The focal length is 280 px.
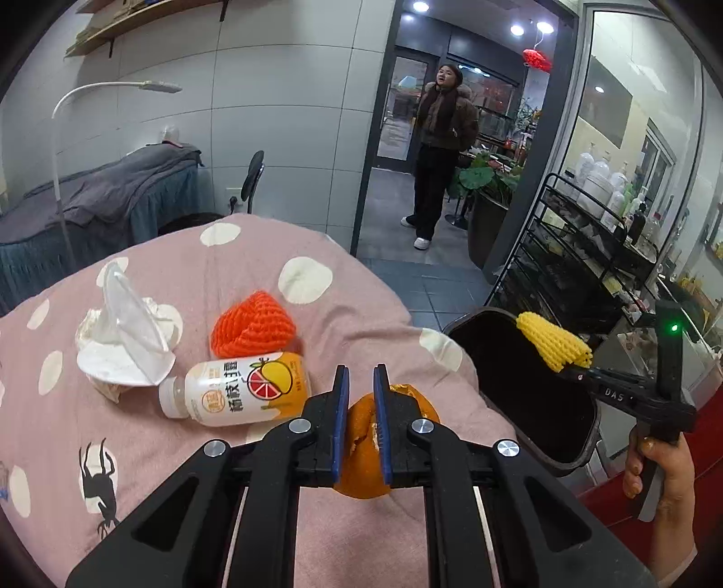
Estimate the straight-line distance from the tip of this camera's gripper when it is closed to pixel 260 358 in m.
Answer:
0.134

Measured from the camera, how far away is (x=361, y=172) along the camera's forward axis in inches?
47.55

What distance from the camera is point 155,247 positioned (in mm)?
351

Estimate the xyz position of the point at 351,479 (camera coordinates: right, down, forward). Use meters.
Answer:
(-0.004, 0.064, 0.088)

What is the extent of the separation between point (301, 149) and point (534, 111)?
4.105m

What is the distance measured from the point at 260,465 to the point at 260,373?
170 mm

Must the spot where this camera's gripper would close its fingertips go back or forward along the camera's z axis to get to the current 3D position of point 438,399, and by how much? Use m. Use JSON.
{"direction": "forward", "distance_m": 0.107}

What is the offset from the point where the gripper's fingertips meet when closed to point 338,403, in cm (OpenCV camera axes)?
(-0.8, 0.0, -3.9)

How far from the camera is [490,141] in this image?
11.283 feet

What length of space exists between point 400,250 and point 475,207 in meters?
0.723

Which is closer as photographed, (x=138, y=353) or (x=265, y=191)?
(x=138, y=353)

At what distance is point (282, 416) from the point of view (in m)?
0.223

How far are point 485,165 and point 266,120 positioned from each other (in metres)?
1.795

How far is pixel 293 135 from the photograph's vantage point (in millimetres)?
1045

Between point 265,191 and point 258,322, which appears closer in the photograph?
point 258,322

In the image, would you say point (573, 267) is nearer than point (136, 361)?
No

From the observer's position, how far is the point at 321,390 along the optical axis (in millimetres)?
265

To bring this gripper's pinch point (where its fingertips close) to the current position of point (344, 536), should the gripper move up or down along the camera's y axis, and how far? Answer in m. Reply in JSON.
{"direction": "down", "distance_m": 0.125}

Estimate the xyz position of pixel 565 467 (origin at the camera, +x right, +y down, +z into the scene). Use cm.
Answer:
(26.0, 21.0, 23.8)

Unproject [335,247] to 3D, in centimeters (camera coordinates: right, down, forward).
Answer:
(-4.2, -8.5, 41.1)

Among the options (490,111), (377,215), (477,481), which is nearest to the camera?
(477,481)

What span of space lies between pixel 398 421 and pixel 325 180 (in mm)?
1305

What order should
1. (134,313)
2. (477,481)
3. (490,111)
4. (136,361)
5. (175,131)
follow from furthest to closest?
1. (490,111)
2. (175,131)
3. (134,313)
4. (136,361)
5. (477,481)

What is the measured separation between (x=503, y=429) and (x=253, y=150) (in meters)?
1.338

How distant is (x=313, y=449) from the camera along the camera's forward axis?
0.071m

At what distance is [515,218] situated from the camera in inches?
56.76

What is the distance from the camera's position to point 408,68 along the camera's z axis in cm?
305.6
